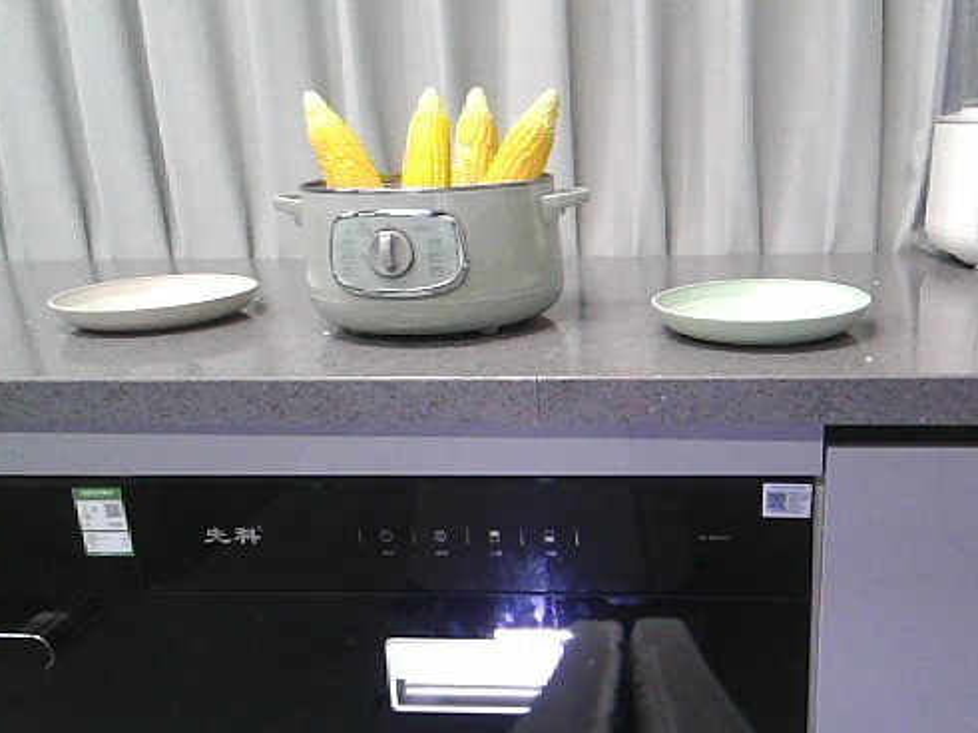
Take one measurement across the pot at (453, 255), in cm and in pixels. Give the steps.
Real span ≈ 23.7 cm
Opposite edges: (307, 259), (560, 253)
Span in the image = √((560 − 307)² + (259 − 253)²) = 253 px
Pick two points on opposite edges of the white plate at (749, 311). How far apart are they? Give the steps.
Real span ≈ 18.8 cm
Opposite edges: (660, 311), (863, 311)
Span in the image = 863 − 660 = 203 px
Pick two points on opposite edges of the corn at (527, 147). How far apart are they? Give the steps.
Real span ≈ 9.4 cm
Opposite edges: (510, 180), (557, 95)
Span in the image = √((557 − 510)² + (180 − 95)²) = 97 px
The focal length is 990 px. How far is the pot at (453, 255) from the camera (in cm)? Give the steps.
Depth = focal length × real span / span in the image = 990 × 23.7 / 253 = 92.7 cm
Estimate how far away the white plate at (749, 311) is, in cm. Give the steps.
Depth = focal length × real span / span in the image = 990 × 18.8 / 203 = 91.7 cm
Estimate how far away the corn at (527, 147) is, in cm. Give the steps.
Depth = focal length × real span / span in the image = 990 × 9.4 / 97 = 95.9 cm
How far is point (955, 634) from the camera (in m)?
0.83
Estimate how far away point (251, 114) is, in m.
1.37
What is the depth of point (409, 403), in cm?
81.9
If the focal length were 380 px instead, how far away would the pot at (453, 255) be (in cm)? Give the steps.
Depth = focal length × real span / span in the image = 380 × 23.7 / 253 = 35.6 cm
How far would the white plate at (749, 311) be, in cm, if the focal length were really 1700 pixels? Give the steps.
Depth = focal length × real span / span in the image = 1700 × 18.8 / 203 = 157.4 cm
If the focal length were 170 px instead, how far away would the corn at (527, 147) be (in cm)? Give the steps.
Depth = focal length × real span / span in the image = 170 × 9.4 / 97 = 16.5 cm
